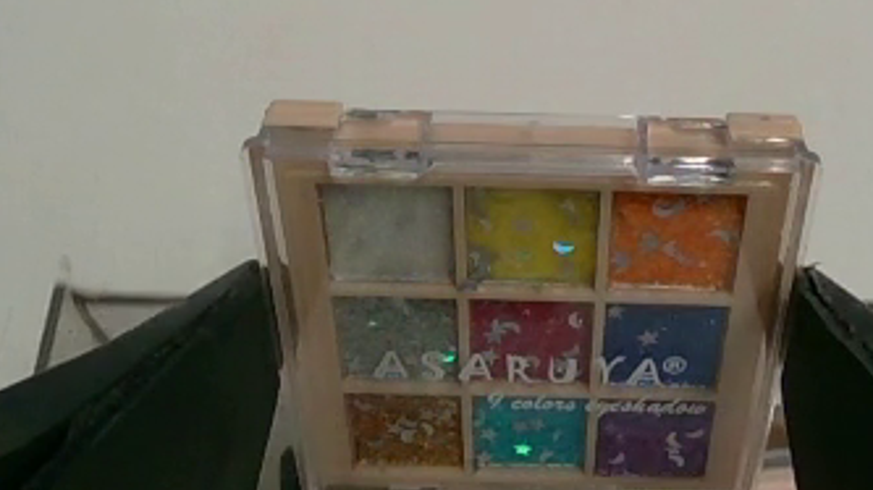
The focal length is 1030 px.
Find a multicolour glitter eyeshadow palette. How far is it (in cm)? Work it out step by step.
Position in the image: (530, 307)
Opposite edges: (277, 307), (780, 322)
Size in pixels = sqrt((780 - 277)^2 + (322 - 307)^2) = 503 px
Physical size: about 6.7 cm
Distance = focal length * physical size / size in pixels = 1030 * 6.7 / 503 = 13.7 cm
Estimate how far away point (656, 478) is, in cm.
15.2
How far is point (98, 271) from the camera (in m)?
0.27
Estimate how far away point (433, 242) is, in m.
0.13
